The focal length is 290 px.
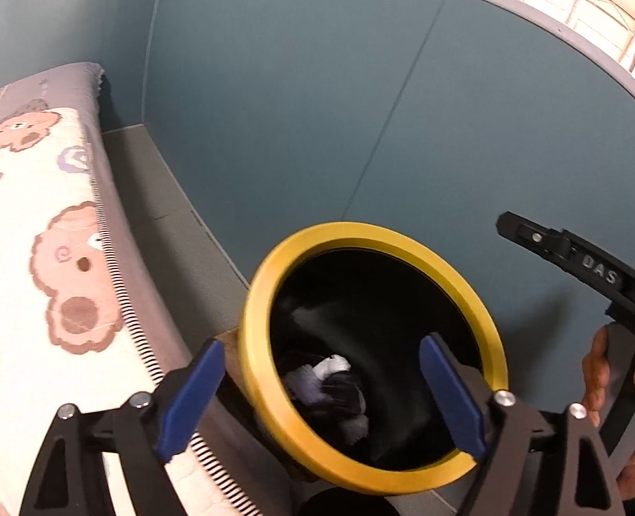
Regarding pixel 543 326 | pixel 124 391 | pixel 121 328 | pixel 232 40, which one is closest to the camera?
pixel 124 391

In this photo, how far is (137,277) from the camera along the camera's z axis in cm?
29.0

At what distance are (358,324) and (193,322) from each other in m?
0.537

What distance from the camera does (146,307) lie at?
0.850ft

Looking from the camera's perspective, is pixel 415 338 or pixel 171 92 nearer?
pixel 415 338

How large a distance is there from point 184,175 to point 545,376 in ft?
3.991

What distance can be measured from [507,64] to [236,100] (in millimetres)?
595

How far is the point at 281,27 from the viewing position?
1.415 feet

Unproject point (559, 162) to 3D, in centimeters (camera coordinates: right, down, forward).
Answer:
(26.8, -10.8, 22.2)

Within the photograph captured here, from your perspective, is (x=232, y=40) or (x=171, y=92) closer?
(x=232, y=40)

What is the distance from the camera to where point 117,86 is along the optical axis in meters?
1.061

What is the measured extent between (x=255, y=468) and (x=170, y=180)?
119.5 centimetres

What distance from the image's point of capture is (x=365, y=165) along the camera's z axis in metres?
0.428

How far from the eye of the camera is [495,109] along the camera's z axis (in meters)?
0.256

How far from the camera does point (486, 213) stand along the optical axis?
314mm

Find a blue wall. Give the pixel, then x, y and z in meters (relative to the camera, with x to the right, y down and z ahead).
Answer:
[416, 109], at (0.131, -0.199, 0.332)

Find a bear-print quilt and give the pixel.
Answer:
(18,251)

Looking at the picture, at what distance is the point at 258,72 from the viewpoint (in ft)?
1.712

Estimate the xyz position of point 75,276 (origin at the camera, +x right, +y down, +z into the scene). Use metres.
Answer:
(-0.221, 0.016, 0.193)
